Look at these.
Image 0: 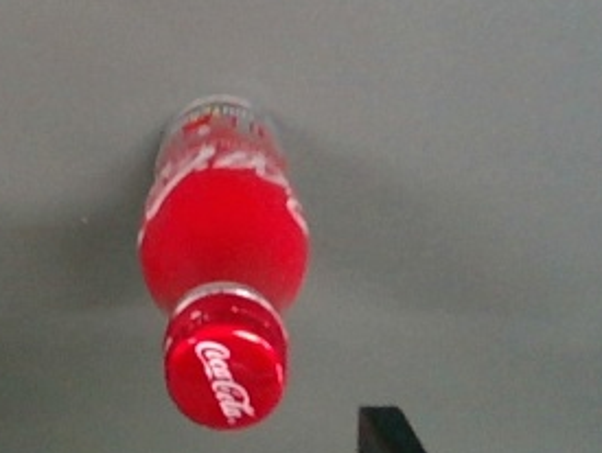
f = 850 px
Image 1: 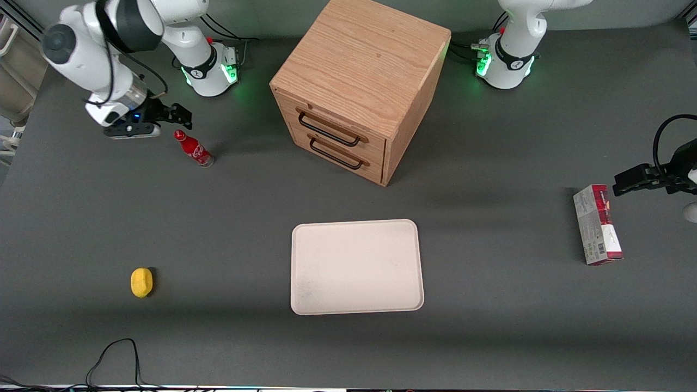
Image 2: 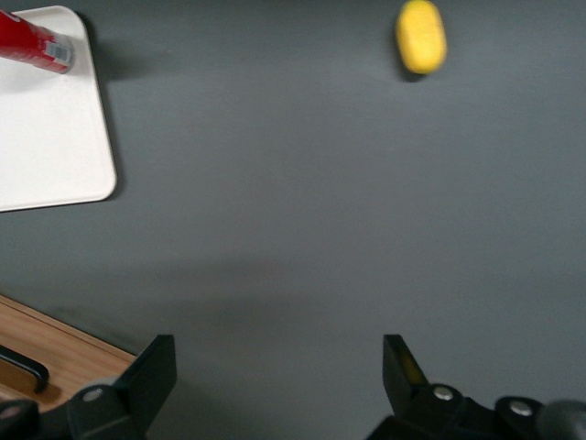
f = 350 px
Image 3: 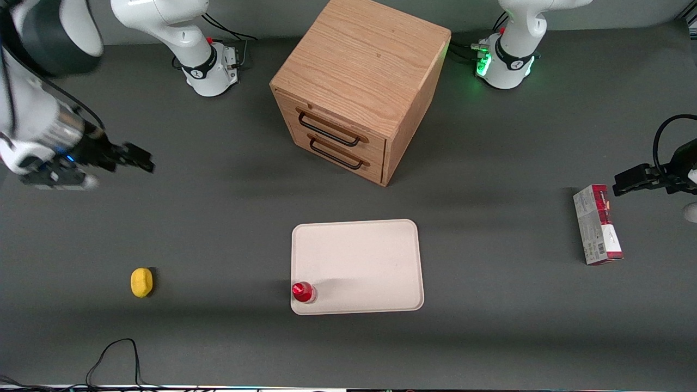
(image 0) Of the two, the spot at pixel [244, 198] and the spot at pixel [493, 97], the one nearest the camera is the spot at pixel [244, 198].
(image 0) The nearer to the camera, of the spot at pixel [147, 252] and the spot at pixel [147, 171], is the spot at pixel [147, 252].
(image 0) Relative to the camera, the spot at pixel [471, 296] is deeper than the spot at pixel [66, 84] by 5.7 cm.
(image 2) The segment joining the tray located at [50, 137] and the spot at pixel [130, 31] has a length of 19.5 cm.
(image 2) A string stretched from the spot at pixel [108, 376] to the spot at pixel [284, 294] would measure 28.8 cm.
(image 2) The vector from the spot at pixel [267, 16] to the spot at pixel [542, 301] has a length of 57.4 cm.
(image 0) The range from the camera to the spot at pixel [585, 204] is 38.6 cm.
